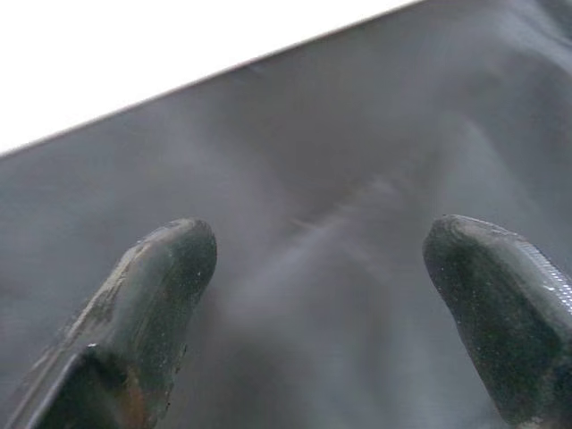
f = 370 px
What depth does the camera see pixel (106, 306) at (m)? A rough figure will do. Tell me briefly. The camera is separated from pixel (106, 306) by 0.06m.
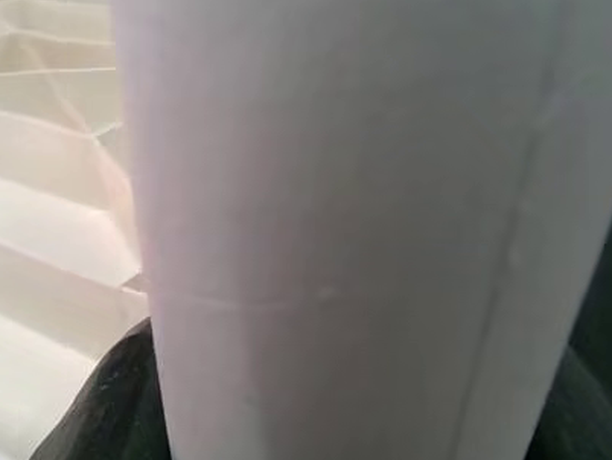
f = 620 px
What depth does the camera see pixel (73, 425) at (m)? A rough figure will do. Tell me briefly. The camera is separated from pixel (73, 425) by 0.06m.
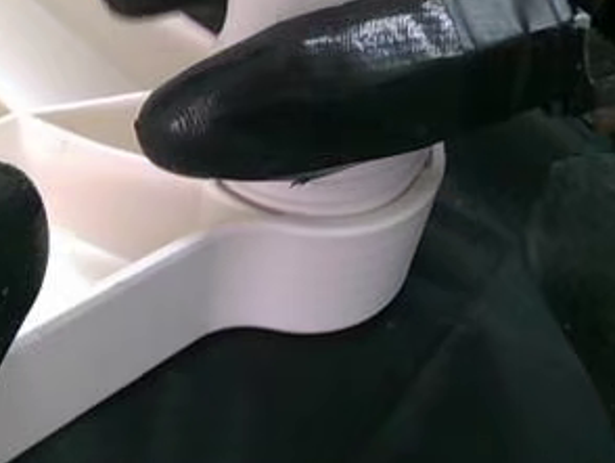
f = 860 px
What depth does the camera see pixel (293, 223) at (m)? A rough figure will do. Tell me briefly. The camera is separated from pixel (293, 223) by 0.18m.
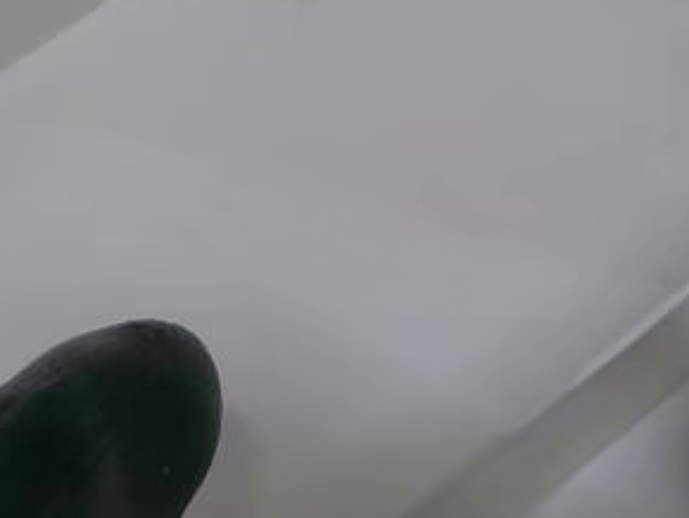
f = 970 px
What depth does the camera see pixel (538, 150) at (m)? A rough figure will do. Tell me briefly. The camera is separated from pixel (538, 150) by 0.15m.
